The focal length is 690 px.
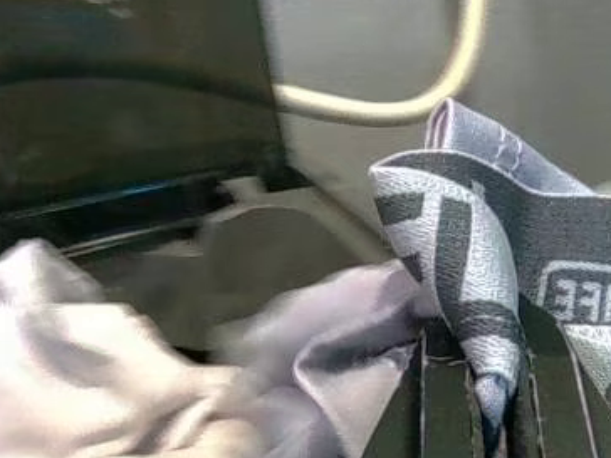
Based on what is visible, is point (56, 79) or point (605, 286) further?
point (56, 79)

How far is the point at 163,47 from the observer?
16.64 inches

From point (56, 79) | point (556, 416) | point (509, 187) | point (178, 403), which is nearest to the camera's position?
point (556, 416)

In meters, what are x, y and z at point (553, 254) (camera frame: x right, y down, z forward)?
(0.044, 0.005, 0.116)

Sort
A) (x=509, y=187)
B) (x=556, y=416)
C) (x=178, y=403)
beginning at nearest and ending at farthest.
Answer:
(x=556, y=416), (x=509, y=187), (x=178, y=403)

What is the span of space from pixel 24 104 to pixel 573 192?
0.362 m

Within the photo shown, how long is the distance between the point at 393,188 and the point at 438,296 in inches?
0.76

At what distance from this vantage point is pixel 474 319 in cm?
8.5

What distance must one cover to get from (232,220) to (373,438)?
352mm

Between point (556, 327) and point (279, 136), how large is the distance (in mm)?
379

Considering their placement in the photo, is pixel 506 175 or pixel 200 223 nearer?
pixel 506 175

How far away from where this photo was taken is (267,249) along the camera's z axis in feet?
1.388

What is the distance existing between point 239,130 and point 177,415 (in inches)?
8.88

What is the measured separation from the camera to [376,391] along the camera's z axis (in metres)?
0.109

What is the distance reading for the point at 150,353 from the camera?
11.50 inches

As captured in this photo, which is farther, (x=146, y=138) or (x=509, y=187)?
(x=146, y=138)

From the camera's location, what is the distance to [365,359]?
11.6cm

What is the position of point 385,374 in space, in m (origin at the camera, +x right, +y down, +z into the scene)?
(0.013, 0.024, 0.111)

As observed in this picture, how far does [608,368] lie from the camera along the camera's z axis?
9.7 centimetres

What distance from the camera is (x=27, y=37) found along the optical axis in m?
0.401

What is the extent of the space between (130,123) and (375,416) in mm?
359

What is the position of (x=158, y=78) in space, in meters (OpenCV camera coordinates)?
(-0.087, -0.091, 0.428)

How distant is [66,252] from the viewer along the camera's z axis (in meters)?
0.419
